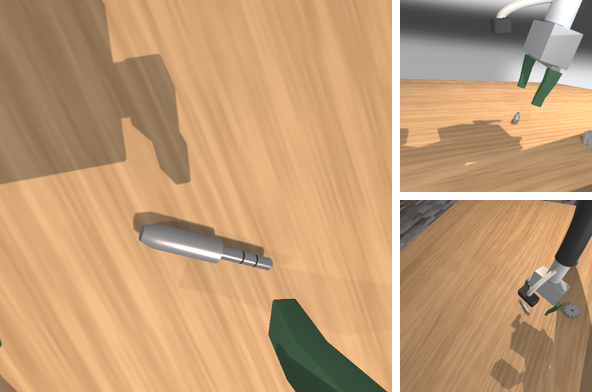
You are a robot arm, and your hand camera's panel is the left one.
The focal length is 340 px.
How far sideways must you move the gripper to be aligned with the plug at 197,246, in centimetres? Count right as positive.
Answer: +2.8
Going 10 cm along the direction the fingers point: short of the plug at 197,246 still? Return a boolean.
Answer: false
